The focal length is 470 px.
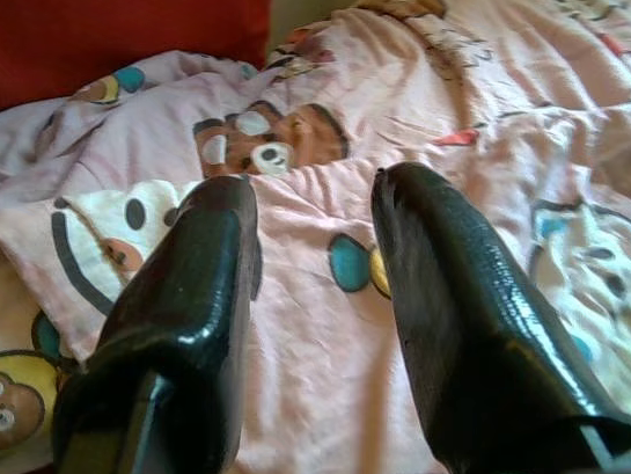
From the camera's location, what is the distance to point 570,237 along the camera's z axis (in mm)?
432

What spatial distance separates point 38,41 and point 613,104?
2.183ft

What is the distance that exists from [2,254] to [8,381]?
0.289ft

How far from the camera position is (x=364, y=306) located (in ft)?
1.246

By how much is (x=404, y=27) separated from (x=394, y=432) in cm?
65.1

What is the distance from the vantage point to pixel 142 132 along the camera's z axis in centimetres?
46.6

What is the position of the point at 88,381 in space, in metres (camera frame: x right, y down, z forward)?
(-0.031, 0.020, 0.063)

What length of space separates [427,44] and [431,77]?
0.312 ft

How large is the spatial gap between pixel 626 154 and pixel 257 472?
475 millimetres

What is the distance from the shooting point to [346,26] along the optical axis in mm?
770

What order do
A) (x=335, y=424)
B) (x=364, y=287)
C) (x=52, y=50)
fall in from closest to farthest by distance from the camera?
(x=335, y=424), (x=364, y=287), (x=52, y=50)

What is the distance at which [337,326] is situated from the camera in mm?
369

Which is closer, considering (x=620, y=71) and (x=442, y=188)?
(x=442, y=188)

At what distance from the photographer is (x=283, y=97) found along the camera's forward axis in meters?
0.609

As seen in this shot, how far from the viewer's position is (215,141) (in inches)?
20.34

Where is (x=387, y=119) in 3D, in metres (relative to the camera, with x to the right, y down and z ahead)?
(0.086, -0.143, 0.566)

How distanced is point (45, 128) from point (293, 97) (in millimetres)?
291

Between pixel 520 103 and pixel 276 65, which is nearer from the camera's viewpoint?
pixel 520 103

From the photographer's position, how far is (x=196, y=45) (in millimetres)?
646

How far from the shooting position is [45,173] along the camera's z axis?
1.311 ft

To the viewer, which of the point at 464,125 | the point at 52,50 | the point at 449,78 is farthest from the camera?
the point at 449,78

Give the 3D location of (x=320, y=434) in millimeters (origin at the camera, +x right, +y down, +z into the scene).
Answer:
(3, 137, 320)

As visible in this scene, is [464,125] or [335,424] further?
[464,125]
